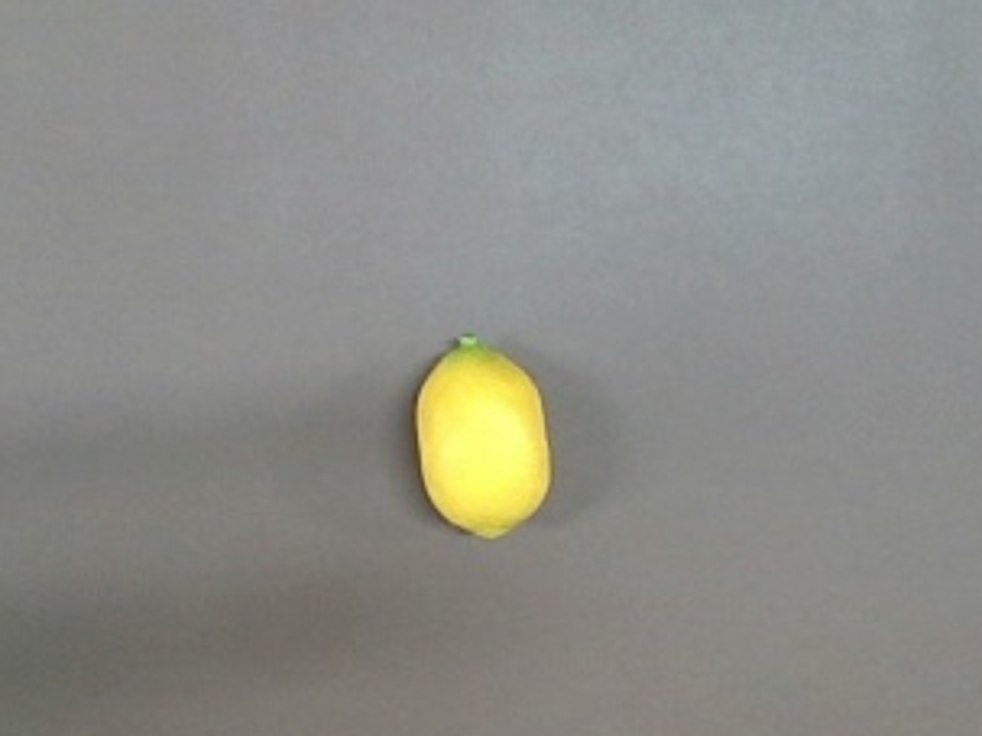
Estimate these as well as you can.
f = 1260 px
- In the real world, how wide is the lemon? Round it.
- approx. 6 centimetres
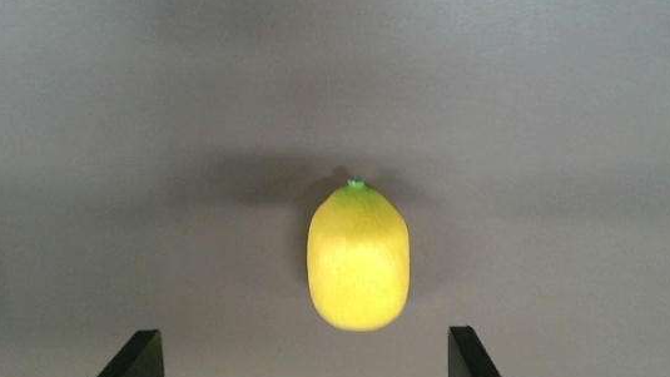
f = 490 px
- In the real world, how wide is the smooth yellow-orange lemon? Round it.
- approx. 5 centimetres
